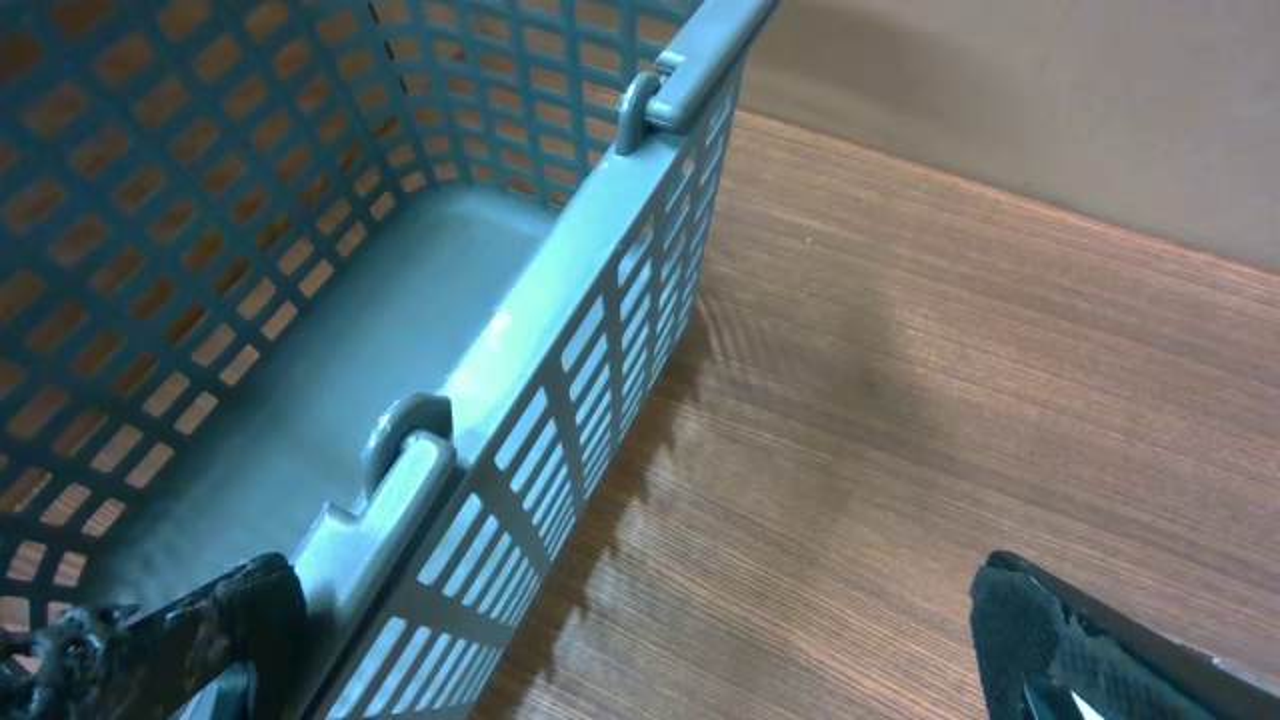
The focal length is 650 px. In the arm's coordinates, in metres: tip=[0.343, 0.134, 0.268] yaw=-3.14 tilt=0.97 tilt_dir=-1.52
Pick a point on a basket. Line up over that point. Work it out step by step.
Basket: pixel (251, 143)
Spot straight below the gripper: (671, 686)
Gap right in the image ≈ -0.226 m
Gap up in the image ≈ 0.260 m
Image right, in the arm's axes = (cos(yaw), sin(yaw)) = (cos(-3.14), sin(-3.14)) = (-1.000, -0.002)
Image up, in the arm's axes = (-sin(yaw), cos(yaw)) = (0.002, -1.000)
Move = gap right × image right + gap up × image up = -0.226 × (-1.000, -0.002) + 0.260 × (0.002, -1.000) = (0.227, -0.260) m
Goal = tip + move = (0.343, 0.134) + (0.227, -0.260) = (0.570, -0.126) m
Distance to move = √(0.227² + (-0.260)²) = 0.345 m
Lined up already (within 0.02 m)? 0.345 ≥ 0.02, so no
